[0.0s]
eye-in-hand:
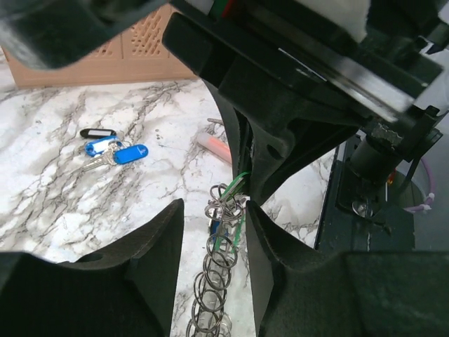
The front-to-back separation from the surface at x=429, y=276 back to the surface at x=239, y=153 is 10.8 cm.
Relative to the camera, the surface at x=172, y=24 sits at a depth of 8.0 cm.
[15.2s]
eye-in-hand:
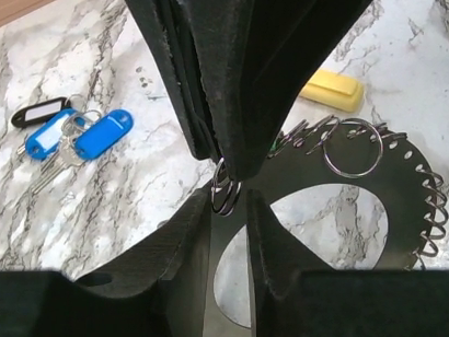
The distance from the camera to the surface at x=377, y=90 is 30.8 cm.
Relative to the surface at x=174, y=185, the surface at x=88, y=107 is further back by 4.8 cm.
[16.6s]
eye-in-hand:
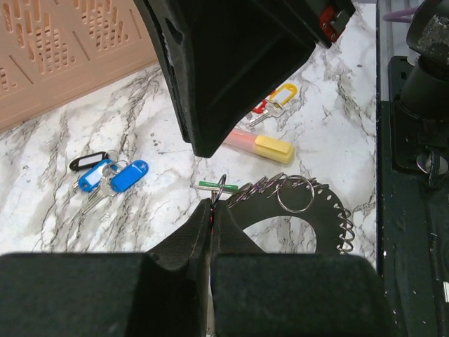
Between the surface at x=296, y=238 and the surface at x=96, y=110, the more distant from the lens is the surface at x=96, y=110.
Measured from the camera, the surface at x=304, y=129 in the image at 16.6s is 34.1 cm away.
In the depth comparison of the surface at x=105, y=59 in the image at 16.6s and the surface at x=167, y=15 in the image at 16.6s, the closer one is the surface at x=167, y=15 in the image at 16.6s.
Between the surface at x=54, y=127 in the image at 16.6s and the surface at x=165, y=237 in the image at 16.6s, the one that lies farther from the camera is the surface at x=54, y=127 in the image at 16.6s.
